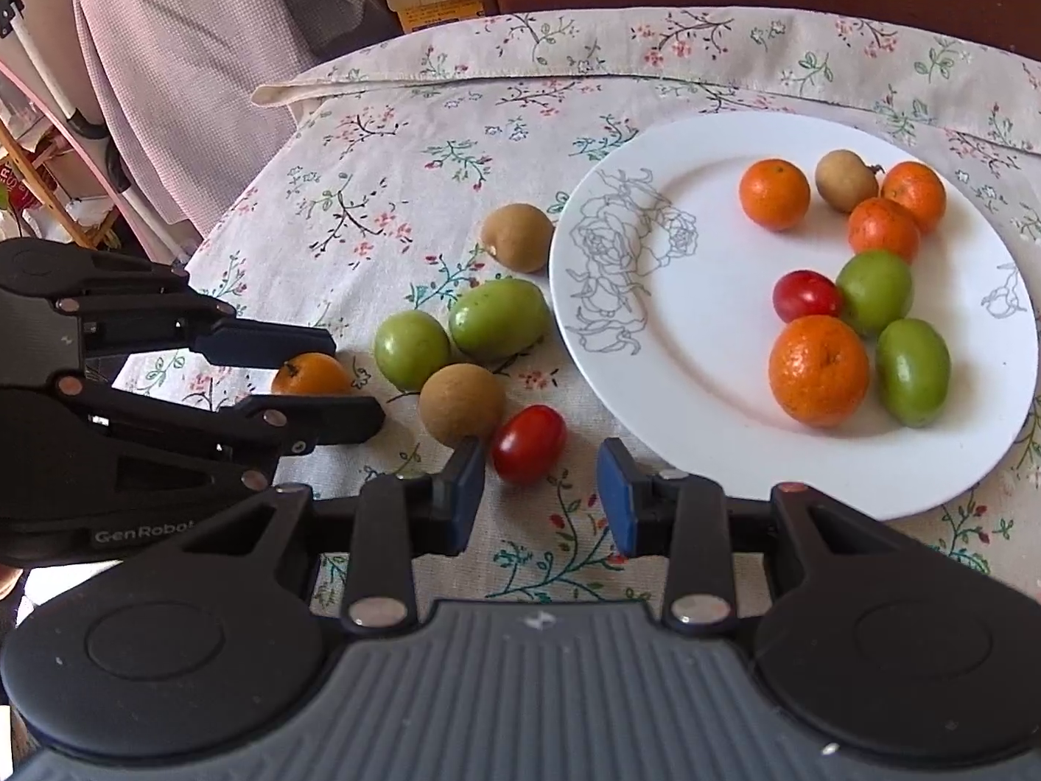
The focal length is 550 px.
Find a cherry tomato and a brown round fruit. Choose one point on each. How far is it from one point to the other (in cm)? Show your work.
Cherry tomato: at (527, 446), depth ≈ 16.0 cm
Brown round fruit: at (462, 399), depth ≈ 16.6 cm
Gap in the image plane ≈ 2.4 cm
Depth gap = 16.6 - 16.0 = 0.6 cm
Straight-line distance = √(gap in the image plane² + depth gap²) = √(2.4² + 0.6²) = 2.5 cm
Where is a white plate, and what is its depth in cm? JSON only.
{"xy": [662, 276], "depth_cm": 20.8}
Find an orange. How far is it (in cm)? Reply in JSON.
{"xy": [818, 366], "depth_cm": 14.5}
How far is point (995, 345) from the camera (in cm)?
15.7
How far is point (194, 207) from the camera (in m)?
0.529
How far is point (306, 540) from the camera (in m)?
0.078
